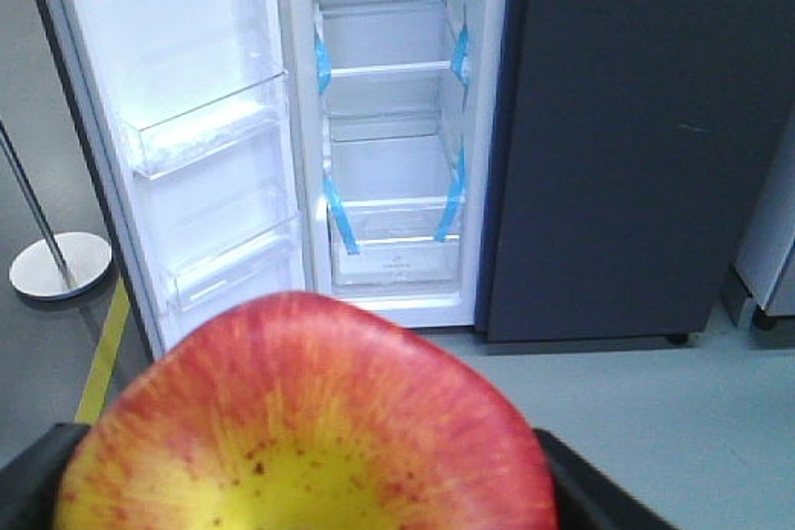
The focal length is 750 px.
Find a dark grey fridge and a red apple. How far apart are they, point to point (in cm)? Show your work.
Dark grey fridge: at (627, 133), depth ≈ 134.5 cm
Red apple: at (307, 501), depth ≈ 9.6 cm
Offset in the image plane ≈ 65.0 cm
Depth offset = 134.5 − 9.6 = 124.9 cm
Distance = √(offset in the image plane² + depth offset²) = √(65.0² + 124.9²) = 140.8 cm
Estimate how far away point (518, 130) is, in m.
1.343
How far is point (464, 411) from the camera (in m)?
0.097
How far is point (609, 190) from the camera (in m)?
1.424
